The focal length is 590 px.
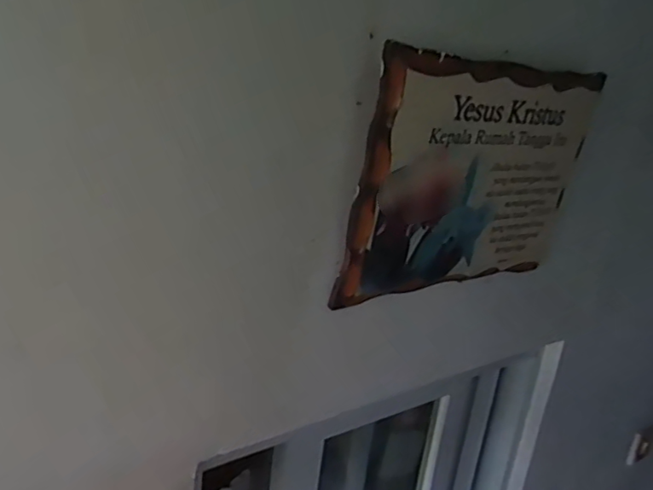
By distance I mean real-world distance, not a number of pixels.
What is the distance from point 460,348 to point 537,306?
23.0 centimetres

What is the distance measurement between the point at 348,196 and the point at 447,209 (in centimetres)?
11.4

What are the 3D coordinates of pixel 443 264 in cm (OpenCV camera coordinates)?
(12.5, 2.0, 62.5)

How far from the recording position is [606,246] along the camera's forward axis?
39.64 inches

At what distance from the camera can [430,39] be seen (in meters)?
0.76

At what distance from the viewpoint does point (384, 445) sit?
0.89 metres

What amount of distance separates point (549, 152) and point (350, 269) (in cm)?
28.9

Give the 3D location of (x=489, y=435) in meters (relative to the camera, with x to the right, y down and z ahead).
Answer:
(0.295, 0.344, 1.060)

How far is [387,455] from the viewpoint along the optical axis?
904 millimetres

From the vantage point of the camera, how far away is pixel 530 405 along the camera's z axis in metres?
1.04

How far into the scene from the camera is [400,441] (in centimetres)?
89.8

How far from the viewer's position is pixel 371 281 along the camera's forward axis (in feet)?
1.85

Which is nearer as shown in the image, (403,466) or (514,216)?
(514,216)

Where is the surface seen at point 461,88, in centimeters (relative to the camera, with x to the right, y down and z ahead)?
(12.2, -14.1, 52.9)

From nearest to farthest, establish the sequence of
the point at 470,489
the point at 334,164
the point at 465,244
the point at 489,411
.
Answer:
the point at 334,164 → the point at 465,244 → the point at 489,411 → the point at 470,489

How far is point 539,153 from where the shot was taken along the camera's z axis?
65.0cm

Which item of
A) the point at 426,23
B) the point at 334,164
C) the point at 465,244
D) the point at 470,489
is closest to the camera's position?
the point at 334,164

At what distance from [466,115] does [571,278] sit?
0.69m

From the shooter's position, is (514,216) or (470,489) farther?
(470,489)

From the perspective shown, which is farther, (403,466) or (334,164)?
(403,466)

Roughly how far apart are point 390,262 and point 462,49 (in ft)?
0.96

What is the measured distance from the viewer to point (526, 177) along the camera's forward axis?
66.1cm

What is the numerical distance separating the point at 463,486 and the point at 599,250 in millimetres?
492
